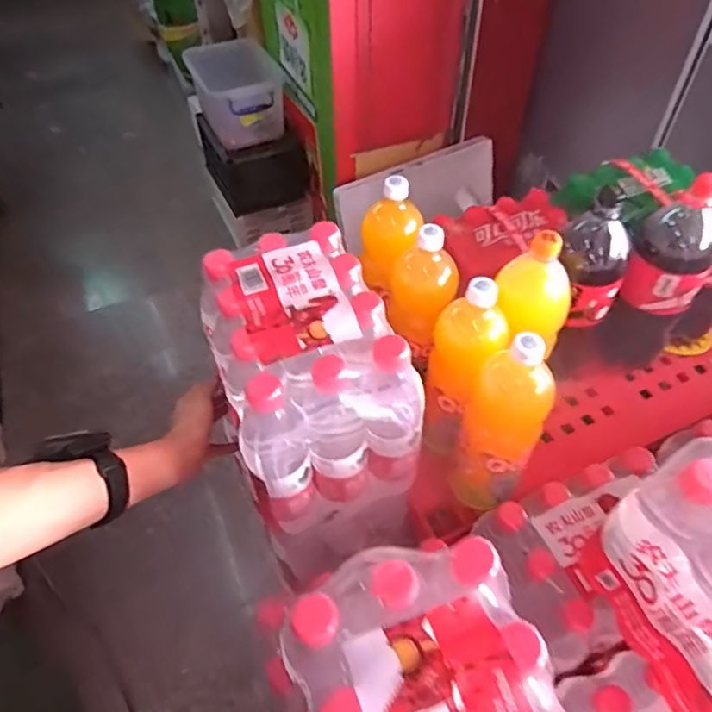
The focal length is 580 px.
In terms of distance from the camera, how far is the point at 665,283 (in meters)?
0.789

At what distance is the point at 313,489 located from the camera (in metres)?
0.613

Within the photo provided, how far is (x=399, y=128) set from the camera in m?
1.799

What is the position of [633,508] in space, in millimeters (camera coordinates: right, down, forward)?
(242, 133, 507)

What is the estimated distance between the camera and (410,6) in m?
1.544

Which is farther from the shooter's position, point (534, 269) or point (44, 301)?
point (44, 301)

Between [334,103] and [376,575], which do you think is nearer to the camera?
[376,575]

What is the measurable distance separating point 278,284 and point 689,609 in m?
0.453

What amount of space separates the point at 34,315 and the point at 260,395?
186.8 centimetres

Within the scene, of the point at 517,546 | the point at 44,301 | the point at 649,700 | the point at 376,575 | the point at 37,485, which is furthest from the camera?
the point at 44,301

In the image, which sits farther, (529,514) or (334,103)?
(334,103)

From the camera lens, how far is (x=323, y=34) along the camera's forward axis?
1602 millimetres

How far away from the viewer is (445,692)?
35.6cm

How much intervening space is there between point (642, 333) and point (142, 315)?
1.675m

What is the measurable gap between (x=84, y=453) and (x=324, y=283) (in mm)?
280

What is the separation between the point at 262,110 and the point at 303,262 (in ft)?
4.928

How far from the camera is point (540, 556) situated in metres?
0.630

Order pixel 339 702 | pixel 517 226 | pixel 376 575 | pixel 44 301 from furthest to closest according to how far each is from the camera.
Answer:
1. pixel 44 301
2. pixel 517 226
3. pixel 376 575
4. pixel 339 702

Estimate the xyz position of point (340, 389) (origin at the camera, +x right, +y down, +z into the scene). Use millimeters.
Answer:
(-14, 29, 512)

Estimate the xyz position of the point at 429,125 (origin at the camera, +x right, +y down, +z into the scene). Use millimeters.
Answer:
(232, -727, 1831)

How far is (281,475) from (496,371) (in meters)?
0.250

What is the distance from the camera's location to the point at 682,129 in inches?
56.34

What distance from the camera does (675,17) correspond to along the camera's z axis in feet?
4.766
